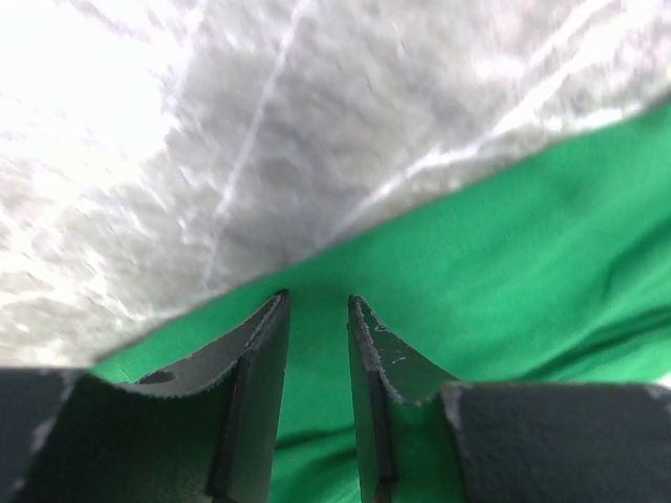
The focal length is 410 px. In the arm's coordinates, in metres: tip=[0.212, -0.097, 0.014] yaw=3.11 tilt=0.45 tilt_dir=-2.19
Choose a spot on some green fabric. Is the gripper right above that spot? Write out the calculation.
Green fabric: pixel (532, 275)
Going straight down, the gripper lands at: (314, 292)
Gap right in the image ≈ 0.088 m
Gap up in the image ≈ 0.000 m
Image right, in the arm's axes = (cos(yaw), sin(yaw)) = (cos(3.11), sin(3.11)) = (-1.000, 0.032)
Image up, in the arm's axes = (-sin(yaw), cos(yaw)) = (-0.032, -1.000)
Move = gap right · image right + gap up · image up = 0.088 · (-1.000, 0.032) + 0.000 · (-0.032, -1.000) = (-0.088, 0.003) m
Target = tip + move = (0.212, -0.097) + (-0.088, 0.003) = (0.124, -0.094) m
Length of the move = √((-0.088)² + 0.003²) = 0.088 m
Lined up (within 0.02 m)? 0.088 ≥ 0.02, so no
